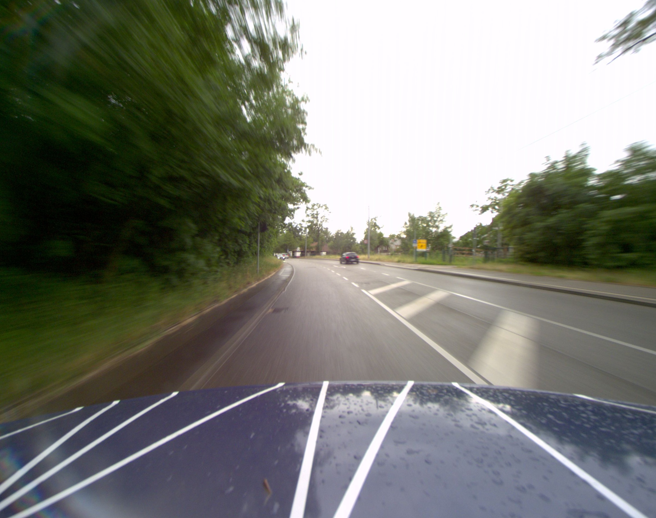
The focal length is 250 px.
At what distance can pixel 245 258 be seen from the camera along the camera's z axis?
16920mm

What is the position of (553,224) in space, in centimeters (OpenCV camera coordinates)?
(1168, -178, 1308)

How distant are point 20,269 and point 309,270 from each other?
61.1 feet

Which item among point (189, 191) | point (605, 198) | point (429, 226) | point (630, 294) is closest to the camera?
point (189, 191)

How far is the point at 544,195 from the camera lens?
14044 millimetres

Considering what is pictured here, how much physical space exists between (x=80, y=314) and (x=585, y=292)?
1380 cm

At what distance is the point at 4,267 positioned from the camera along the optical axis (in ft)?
17.3

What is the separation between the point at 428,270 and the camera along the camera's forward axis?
17.3m

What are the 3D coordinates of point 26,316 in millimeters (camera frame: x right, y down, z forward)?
(-5056, 969, 4175)

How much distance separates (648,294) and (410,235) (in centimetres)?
3076

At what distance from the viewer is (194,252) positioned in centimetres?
834

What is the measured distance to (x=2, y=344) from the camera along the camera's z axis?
11.2ft

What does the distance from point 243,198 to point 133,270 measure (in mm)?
3402

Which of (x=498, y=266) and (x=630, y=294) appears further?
(x=498, y=266)

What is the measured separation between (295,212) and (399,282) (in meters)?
7.94

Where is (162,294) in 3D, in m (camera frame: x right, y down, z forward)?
(-4.72, 1.02, 7.13)

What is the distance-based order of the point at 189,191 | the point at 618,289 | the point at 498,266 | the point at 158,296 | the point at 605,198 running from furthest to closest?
the point at 498,266 > the point at 605,198 > the point at 618,289 > the point at 189,191 > the point at 158,296

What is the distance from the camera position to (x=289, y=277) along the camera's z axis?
1679cm

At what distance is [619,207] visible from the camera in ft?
36.1

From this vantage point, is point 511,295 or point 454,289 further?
point 454,289

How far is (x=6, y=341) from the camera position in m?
3.49

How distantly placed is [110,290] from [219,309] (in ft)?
7.95

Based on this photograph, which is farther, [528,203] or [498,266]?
[498,266]
